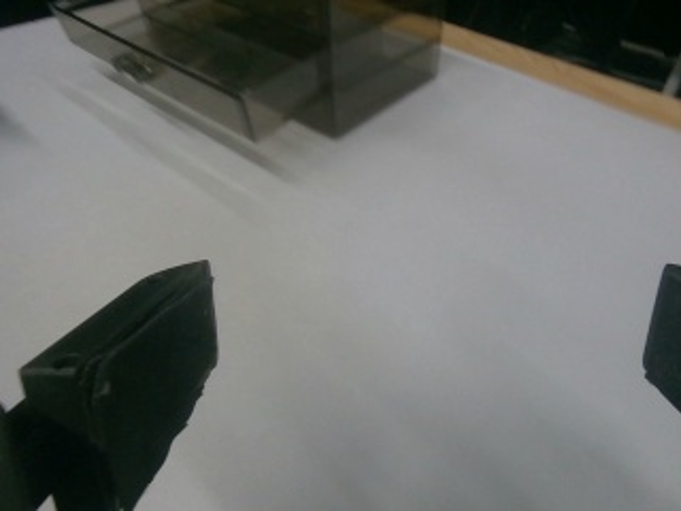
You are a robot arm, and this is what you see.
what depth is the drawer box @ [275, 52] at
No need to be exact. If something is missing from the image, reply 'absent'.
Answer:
33 cm.
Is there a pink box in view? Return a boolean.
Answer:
False
